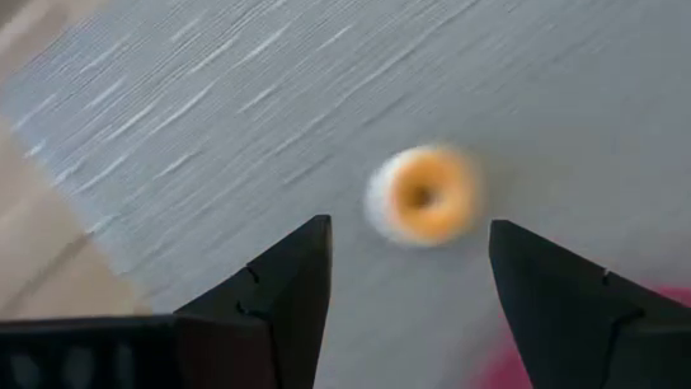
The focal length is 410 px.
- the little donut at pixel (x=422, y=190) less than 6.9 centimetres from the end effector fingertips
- No
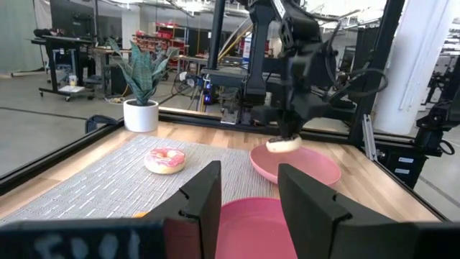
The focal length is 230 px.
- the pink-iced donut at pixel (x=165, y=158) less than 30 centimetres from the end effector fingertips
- No
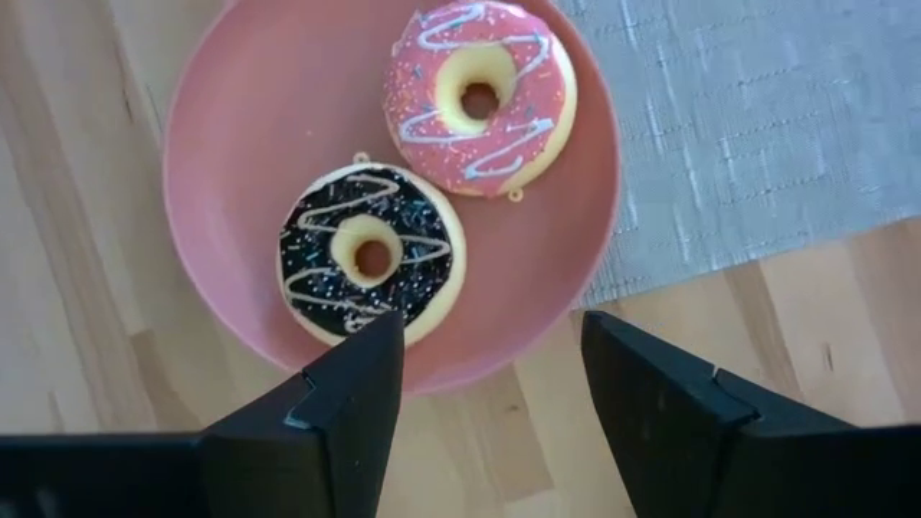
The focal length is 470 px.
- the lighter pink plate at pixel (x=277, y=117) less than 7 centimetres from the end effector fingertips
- No
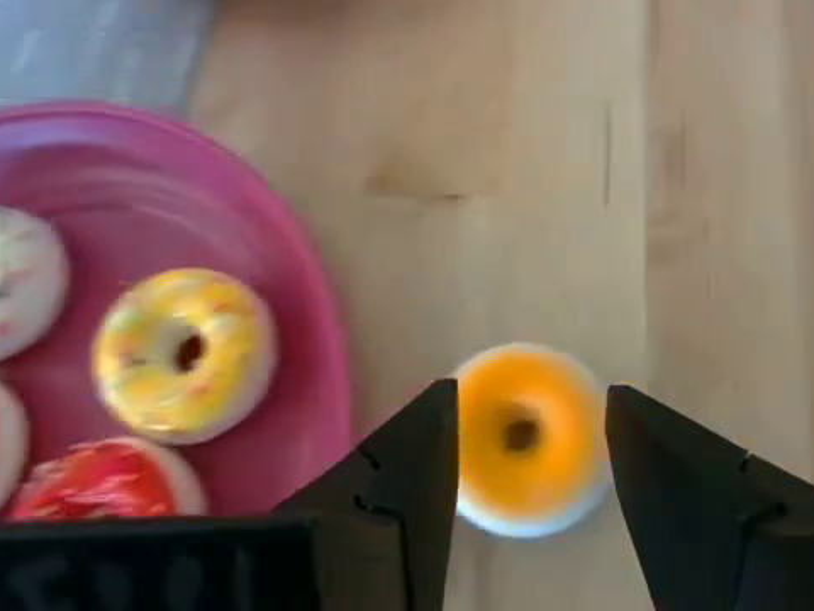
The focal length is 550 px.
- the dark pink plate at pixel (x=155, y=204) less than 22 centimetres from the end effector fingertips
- Yes
